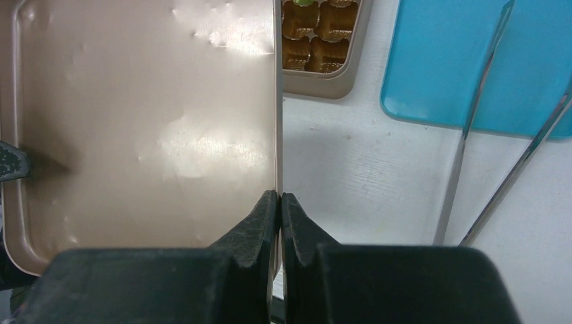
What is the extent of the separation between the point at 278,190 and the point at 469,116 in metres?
0.249

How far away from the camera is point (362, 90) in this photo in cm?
33.8

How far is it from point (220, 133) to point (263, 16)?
0.069 m

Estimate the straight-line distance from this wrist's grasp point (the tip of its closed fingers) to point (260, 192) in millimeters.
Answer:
16

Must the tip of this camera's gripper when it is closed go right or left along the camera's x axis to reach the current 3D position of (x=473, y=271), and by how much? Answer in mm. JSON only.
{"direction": "right", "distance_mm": 24}

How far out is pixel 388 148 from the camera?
31.7 cm

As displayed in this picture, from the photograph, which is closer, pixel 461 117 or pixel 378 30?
pixel 461 117

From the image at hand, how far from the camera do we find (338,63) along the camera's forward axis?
0.345 meters

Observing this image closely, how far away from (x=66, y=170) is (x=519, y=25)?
425 millimetres

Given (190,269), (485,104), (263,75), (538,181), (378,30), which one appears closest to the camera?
(190,269)

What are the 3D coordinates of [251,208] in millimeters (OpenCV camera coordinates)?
(-18, 26, 163)

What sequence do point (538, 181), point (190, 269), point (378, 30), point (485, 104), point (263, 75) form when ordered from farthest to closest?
point (378, 30) → point (485, 104) → point (538, 181) → point (263, 75) → point (190, 269)

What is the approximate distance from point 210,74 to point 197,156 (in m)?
0.047

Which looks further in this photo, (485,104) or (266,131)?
(485,104)

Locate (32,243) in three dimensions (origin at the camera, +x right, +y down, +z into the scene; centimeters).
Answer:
(-16.6, 5.4, 19.1)

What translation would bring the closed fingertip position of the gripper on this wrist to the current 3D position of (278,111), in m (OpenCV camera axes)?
(0.000, -0.045, 0.008)

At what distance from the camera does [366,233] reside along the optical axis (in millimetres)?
308

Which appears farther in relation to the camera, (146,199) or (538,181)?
(538,181)

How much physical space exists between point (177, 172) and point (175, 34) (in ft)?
0.262

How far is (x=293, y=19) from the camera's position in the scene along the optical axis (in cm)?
34.6

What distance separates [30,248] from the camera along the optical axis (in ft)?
0.624

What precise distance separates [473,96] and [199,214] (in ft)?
0.966

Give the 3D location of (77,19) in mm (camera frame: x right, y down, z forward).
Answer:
(-128, -88, 179)

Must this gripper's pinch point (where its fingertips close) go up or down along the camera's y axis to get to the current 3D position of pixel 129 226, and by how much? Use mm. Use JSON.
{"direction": "down", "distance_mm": 21}

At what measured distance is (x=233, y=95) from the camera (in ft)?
0.536

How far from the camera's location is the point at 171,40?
0.555ft

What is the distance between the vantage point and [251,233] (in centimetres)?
8.9
